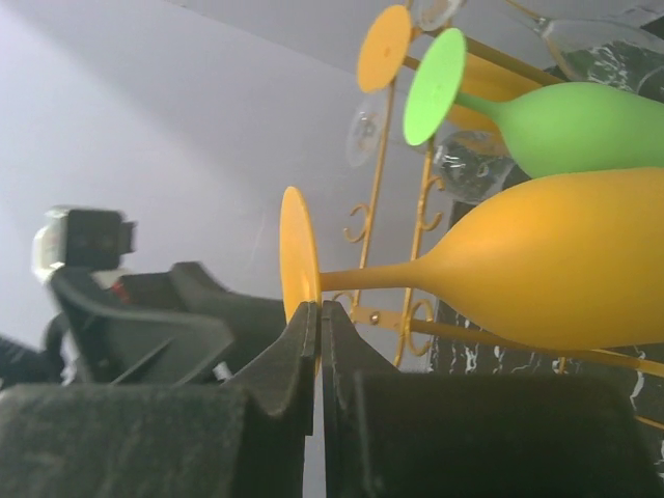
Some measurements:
For the spot at 327,104 and the spot at 37,326, whose distance to the camera is larger?
=> spot at 327,104
camera to the spot at 89,259 distance pls
In centimeters, please. No need to be exact. Just the number.
=> 29
Please compute the straight-line distance between the spot at 417,130 and the spot at 37,326. In centimeters, please. No need to be exact. Just the number.
=> 58
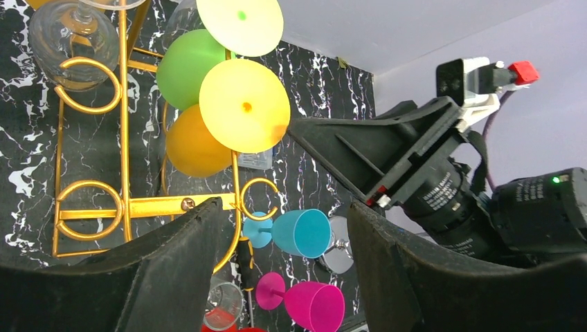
For the spot at 445,198 and the spot at 158,236, whose distance to the camera is larger?
=> spot at 445,198
camera to the spot at 111,214 distance pls
In centimeters, please. No need to be exact. Just the number.
=> 42
Please compute the straight-line distance between the spot at 484,299 and the spot at 111,214. In centimeters, please. No need to be exact. Just the number.
=> 47
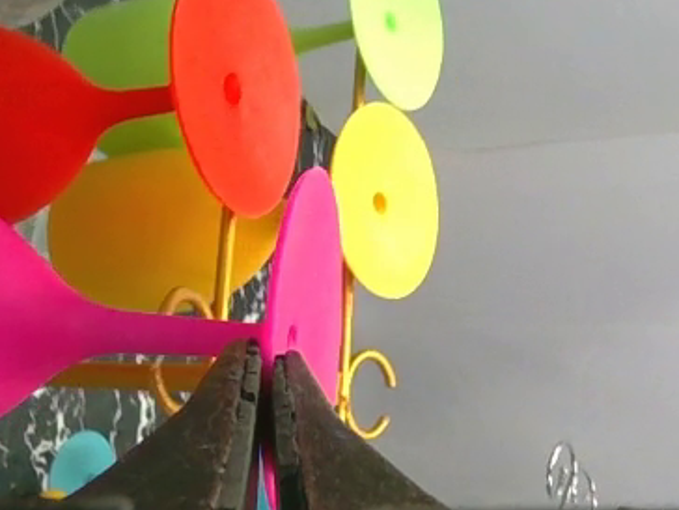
For the spot at 94,187 and the spot at 551,161, whose distance to the camera is larger?
=> spot at 551,161
camera to the spot at 676,264 distance pls
In centimeters, please. No need to be exact. Just the number.
=> 95
Please compute the straight-line distance between the spot at 467,122 and the spot at 41,122. In centimeters, please. No need to be exact. Just the number.
=> 83
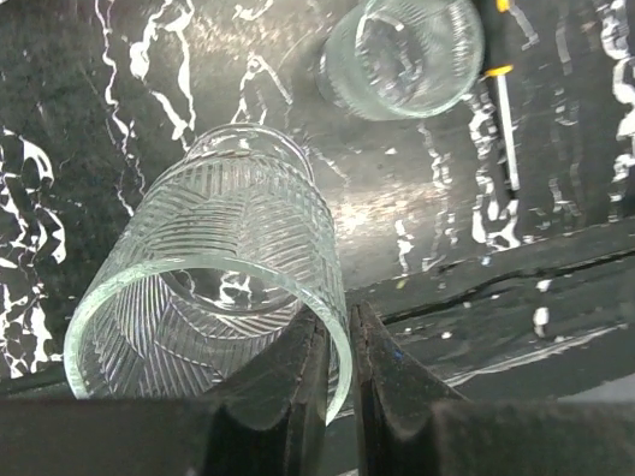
For the spot at 460,84 and the spot at 166,111, whose distance to the camera is larger?
=> spot at 166,111
camera to the spot at 29,385 distance pls
In centimeters, please. No need to be exact. Just the number.
=> 36
Please compute the straight-line distance between the spot at 460,84 and the spot at 263,358. In centimeters, please. No need to be exact. Just the number.
=> 22
